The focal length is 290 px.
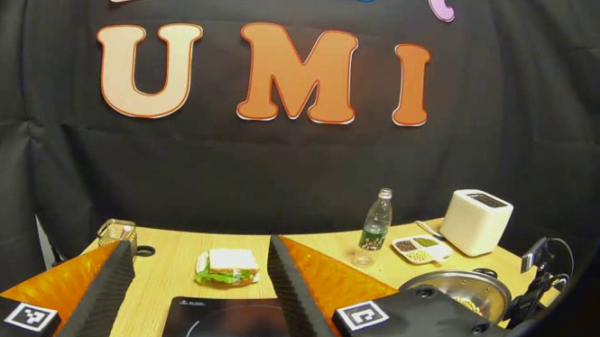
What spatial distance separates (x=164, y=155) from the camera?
0.751 meters

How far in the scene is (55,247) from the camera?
66.7 centimetres

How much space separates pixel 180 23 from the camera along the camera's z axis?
658 mm

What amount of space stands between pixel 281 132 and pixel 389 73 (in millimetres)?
421

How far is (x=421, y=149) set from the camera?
980 mm

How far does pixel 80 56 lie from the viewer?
1.941 ft

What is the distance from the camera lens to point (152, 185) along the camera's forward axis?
2.518 feet

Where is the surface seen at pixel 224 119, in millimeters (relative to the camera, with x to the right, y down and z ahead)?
(-209, -154, 768)

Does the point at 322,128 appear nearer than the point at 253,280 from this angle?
No

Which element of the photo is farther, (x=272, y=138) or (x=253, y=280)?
(x=272, y=138)

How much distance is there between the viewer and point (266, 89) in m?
0.775

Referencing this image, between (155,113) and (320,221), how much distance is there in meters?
0.633

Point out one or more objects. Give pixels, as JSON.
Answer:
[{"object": "pot", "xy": [454, 293]}]

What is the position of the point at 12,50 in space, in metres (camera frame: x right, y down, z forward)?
(-0.764, -0.343, 0.422)

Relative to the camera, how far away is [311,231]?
0.933 m

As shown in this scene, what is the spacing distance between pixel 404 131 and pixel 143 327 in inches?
36.49

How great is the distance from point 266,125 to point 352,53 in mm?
366
